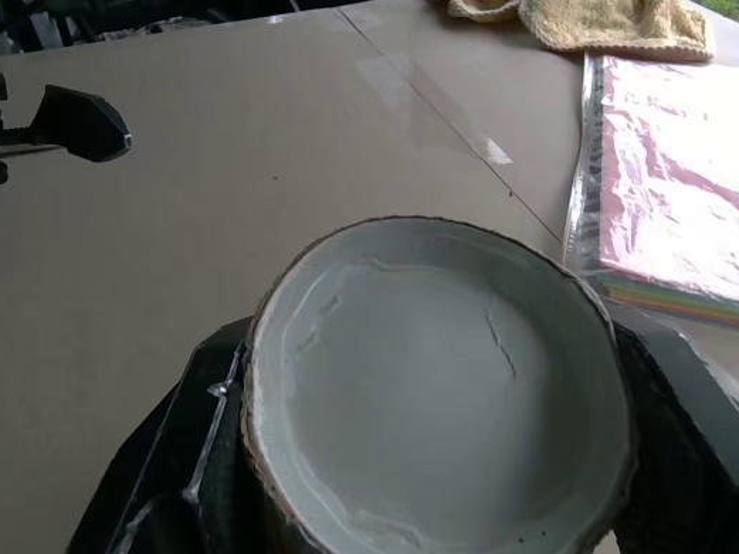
distance from camera to the spot at (722,155): 36cm.
point-to-point distance the spot at (569,77)–the spot at (565,190): 16cm.
camera depth of the spot at (471,456): 7cm.
camera-nearest of the spot at (99,325) and the spot at (492,30): The spot at (99,325).
more distant: the spot at (719,277) or the spot at (565,190): The spot at (565,190).
